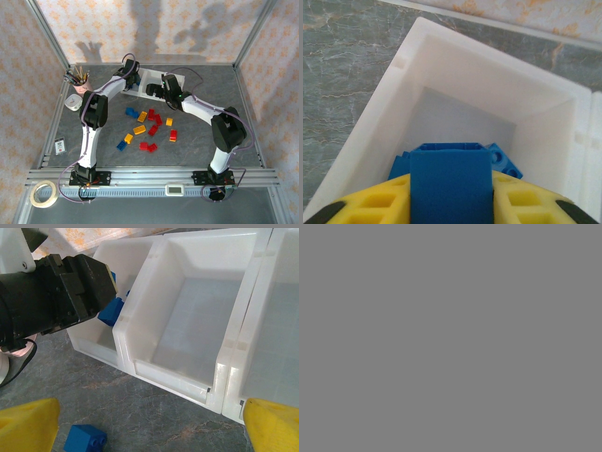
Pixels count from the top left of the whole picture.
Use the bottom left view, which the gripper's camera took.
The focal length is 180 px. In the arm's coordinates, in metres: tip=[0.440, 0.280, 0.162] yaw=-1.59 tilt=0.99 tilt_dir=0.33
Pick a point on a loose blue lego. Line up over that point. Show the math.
Loose blue lego: at (85, 438)
Spot straight below the gripper: (209, 417)
Gap right in the image ≈ -0.153 m
Gap up in the image ≈ -0.023 m
Image right, in the arm's axes = (cos(yaw), sin(yaw)) = (cos(-1.59), sin(-1.59)) = (-0.019, -1.000)
Image up, in the arm's axes = (-sin(yaw), cos(yaw)) = (1.000, -0.019)
Move = gap right * image right + gap up * image up = -0.153 * (-0.019, -1.000) + (-0.023) * (1.000, -0.019) = (-0.020, 0.153) m
Target = tip + move = (0.440, 0.280) + (-0.020, 0.153) = (0.420, 0.433) m
Distance to move = sqrt((-0.020)^2 + 0.153^2) = 0.154 m
Lined up already (within 0.02 m)? 0.154 >= 0.02, so no
